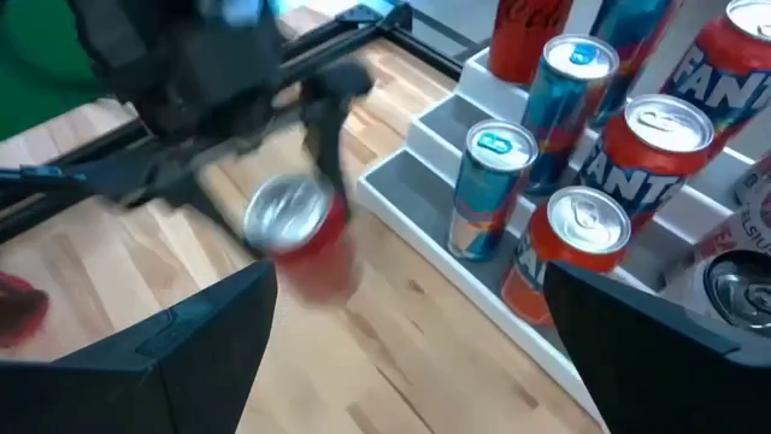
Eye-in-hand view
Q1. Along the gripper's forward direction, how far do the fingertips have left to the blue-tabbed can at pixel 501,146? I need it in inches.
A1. approximately 7 in

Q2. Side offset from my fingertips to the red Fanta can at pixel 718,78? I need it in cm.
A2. 22 cm right

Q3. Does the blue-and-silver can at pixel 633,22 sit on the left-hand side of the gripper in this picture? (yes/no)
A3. no

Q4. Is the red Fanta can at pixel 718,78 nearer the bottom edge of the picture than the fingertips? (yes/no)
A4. no

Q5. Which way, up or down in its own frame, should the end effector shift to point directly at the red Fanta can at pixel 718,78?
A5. up

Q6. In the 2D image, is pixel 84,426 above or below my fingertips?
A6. below

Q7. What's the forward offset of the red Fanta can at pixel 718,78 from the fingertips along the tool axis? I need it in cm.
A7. approximately 18 cm

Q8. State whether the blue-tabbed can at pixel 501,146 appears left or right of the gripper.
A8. right

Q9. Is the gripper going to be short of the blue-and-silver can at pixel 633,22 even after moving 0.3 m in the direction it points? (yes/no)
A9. no

